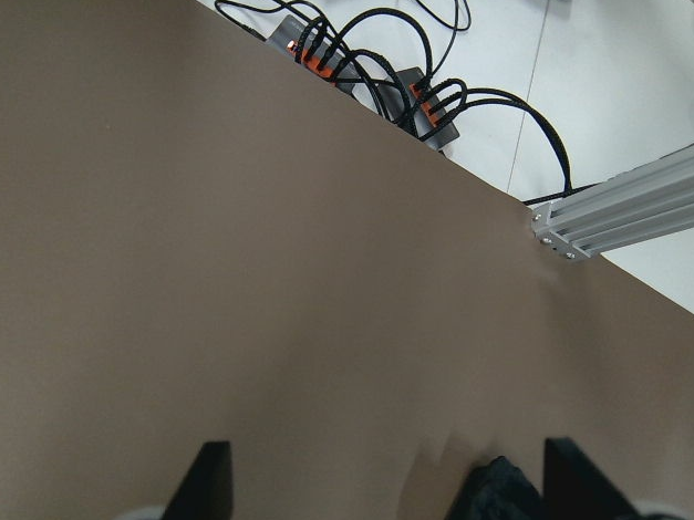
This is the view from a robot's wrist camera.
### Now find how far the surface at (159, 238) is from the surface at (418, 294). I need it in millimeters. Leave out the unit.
213

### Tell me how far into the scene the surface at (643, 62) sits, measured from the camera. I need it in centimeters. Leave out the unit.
89.0

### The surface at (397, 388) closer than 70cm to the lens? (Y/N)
Y

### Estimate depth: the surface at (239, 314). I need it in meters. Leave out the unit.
0.361

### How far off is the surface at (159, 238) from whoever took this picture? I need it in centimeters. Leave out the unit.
35.1

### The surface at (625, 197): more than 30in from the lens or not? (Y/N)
N

